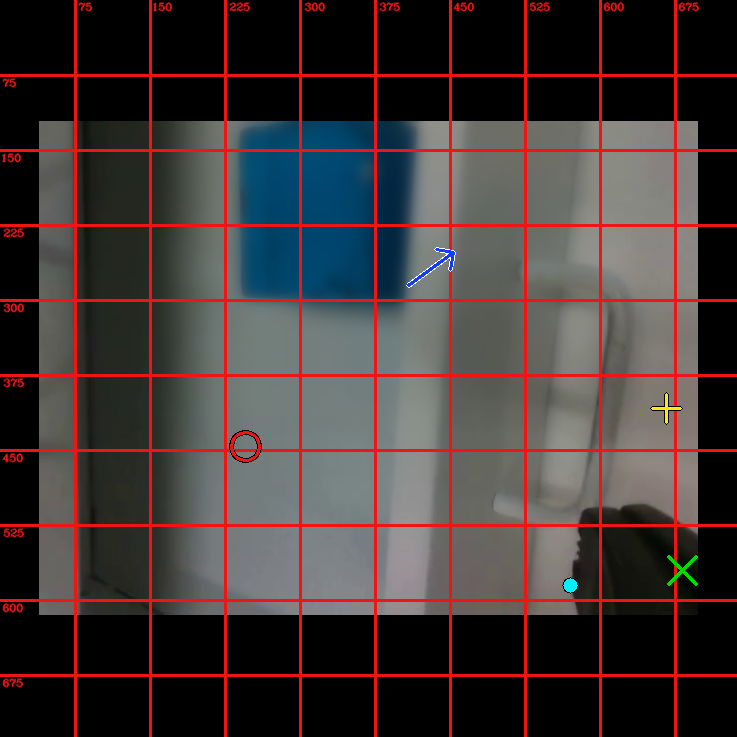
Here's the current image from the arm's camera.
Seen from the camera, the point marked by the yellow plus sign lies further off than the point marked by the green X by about 8.7 centimeters.
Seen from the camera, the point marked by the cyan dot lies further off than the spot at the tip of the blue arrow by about 6.2 centimeters.
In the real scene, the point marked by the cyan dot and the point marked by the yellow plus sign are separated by 6.6 centimeters, point to point.
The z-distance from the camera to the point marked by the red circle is 27.6 centimeters.
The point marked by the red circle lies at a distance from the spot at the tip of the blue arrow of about 16.3 centimeters.
